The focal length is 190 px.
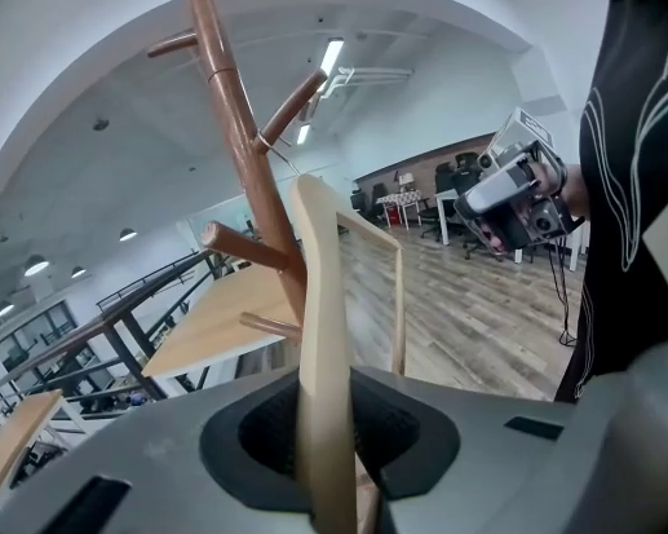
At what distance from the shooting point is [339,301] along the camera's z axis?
0.107 metres

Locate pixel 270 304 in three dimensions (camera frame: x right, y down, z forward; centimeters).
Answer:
(-26.9, 16.1, 79.6)

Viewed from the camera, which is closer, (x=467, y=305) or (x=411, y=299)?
(x=467, y=305)

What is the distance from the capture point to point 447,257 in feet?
7.467

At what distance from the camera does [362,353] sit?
4.399 ft

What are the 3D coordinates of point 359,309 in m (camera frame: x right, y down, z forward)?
(0.255, 0.416, 1.876)

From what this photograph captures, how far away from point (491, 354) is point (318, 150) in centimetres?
538.9

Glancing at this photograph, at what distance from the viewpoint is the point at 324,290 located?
0.108 m

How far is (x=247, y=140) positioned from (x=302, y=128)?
4817 millimetres

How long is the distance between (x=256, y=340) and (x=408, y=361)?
988mm

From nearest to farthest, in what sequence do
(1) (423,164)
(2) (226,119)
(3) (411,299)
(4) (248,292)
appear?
(2) (226,119)
(4) (248,292)
(3) (411,299)
(1) (423,164)

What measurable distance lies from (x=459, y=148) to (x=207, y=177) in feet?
17.293

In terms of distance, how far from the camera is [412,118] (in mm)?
2680

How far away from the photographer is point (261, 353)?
1600 millimetres

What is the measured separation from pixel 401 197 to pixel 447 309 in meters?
2.790

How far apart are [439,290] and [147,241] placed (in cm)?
671.2

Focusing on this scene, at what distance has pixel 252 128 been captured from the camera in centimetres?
15.4

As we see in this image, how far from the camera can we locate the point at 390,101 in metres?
2.843

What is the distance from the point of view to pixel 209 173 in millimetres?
4061

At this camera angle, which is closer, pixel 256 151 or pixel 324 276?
pixel 324 276

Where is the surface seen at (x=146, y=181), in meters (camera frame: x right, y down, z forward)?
(-3.687, -1.743, 2.728)

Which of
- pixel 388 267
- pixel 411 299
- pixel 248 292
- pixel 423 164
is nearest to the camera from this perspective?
pixel 248 292

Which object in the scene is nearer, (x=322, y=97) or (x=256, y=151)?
(x=256, y=151)
